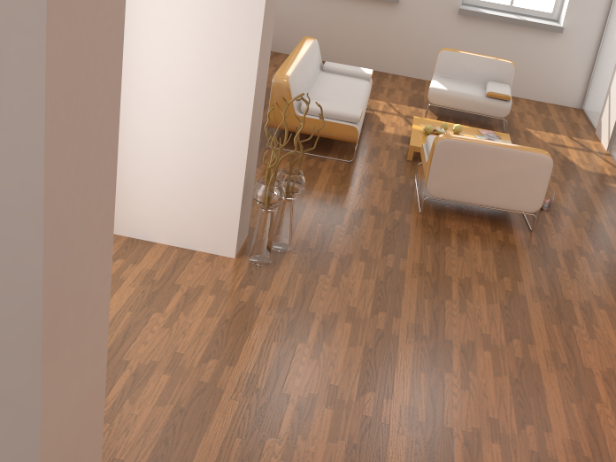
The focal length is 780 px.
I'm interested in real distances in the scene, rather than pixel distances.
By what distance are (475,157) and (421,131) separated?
5.98 feet

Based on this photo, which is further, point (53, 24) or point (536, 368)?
point (536, 368)

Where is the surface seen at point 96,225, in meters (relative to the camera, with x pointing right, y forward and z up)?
(-0.65, 2.48, 0.02)

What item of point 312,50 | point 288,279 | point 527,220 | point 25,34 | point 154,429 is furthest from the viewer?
point 312,50

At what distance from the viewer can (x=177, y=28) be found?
447 centimetres

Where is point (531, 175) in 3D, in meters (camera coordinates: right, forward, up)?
(1.69, 5.85, 0.42)

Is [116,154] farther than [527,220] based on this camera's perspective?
No

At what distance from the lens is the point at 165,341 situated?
4.10m

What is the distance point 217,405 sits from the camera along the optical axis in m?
3.69

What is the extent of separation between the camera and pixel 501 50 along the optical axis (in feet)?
32.7

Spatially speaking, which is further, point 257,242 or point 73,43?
point 257,242

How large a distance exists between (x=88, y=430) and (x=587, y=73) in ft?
28.8

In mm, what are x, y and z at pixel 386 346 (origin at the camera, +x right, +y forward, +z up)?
(432, 4331, -634)

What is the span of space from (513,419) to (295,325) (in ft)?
4.18

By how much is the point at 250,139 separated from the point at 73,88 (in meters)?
2.66

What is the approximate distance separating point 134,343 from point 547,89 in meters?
7.63

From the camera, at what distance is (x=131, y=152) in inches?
190

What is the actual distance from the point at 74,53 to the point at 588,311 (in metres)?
3.95

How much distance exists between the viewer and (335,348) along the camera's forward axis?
4248 millimetres

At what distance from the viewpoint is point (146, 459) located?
10.9ft

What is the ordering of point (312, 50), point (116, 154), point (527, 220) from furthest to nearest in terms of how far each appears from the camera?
point (312, 50) → point (527, 220) → point (116, 154)

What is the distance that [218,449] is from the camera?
135 inches

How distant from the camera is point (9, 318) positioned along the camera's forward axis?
7.31 feet
